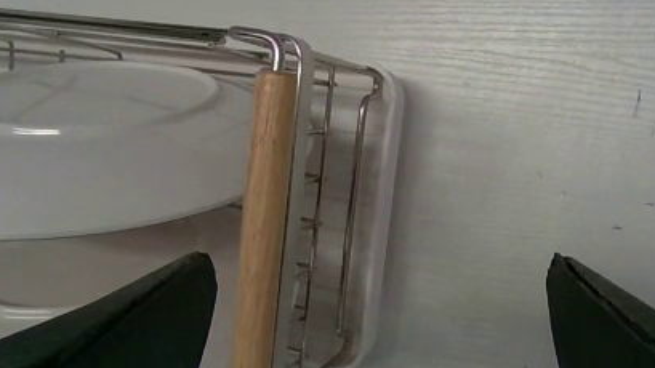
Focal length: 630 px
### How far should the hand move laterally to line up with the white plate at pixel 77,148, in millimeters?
left 118

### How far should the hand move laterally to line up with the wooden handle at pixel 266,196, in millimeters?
left 42

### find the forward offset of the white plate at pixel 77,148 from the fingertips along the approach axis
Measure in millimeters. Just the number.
80

